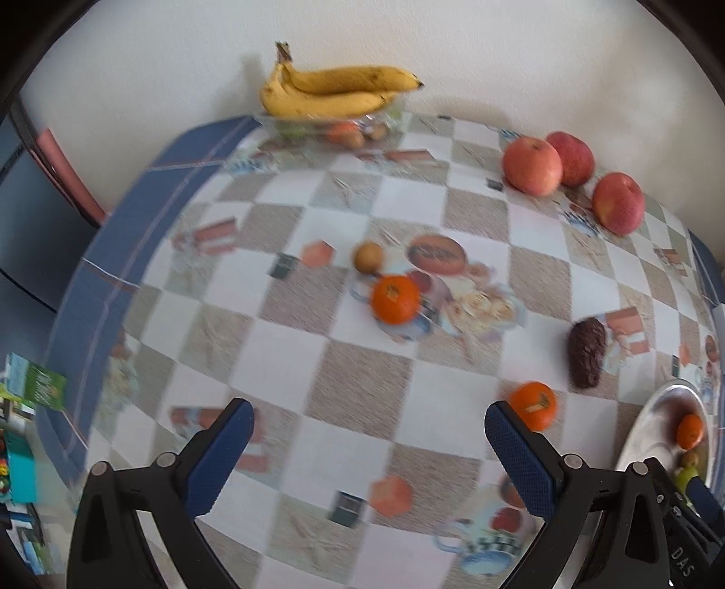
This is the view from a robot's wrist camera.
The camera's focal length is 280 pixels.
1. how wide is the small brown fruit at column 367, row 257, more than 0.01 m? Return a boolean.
true
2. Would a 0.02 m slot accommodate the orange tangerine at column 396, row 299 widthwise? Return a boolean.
false
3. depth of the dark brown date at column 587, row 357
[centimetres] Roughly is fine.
17 cm
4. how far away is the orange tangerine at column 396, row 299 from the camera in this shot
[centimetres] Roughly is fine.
19 cm
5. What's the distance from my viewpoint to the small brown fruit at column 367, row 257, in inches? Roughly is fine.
8 in
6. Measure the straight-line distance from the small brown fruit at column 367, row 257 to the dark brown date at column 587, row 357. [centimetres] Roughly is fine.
19 cm
